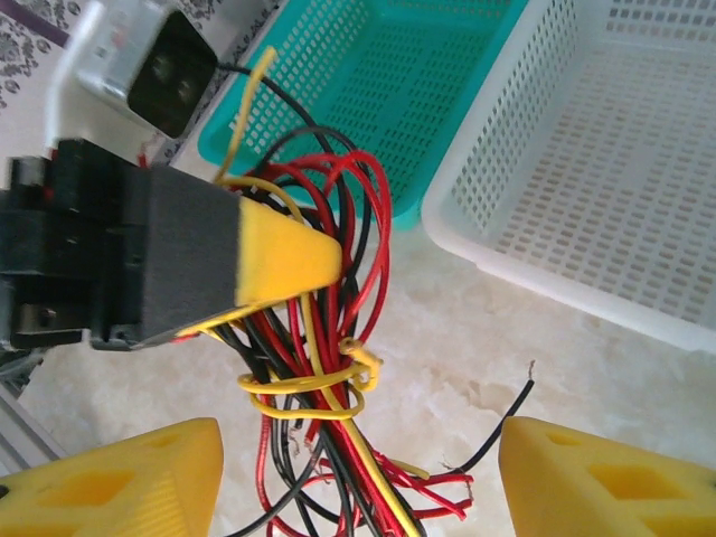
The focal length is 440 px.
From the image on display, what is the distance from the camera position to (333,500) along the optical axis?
389 mm

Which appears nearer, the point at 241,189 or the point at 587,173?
the point at 241,189

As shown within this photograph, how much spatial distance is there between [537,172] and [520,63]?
10.4cm

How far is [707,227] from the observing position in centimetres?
36.6

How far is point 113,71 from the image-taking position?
151 mm

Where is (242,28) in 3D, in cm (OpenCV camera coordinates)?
(-19.3, -40.7, 72.5)

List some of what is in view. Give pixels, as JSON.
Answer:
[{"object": "yellow strand", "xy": [304, 383]}]

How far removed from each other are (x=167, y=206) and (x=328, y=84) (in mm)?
472

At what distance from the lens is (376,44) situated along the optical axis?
1.872 ft

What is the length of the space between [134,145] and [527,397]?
34.3 centimetres

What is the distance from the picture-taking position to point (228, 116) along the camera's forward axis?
1.562ft

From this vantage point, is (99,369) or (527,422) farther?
(99,369)

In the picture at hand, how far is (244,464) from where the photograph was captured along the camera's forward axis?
0.43 metres

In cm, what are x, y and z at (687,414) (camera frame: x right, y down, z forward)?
(25.1, 10.8, 33.2)

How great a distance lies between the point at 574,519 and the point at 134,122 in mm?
190

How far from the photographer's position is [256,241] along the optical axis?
140 mm

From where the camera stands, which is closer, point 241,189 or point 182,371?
point 241,189

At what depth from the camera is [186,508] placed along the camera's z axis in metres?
0.08
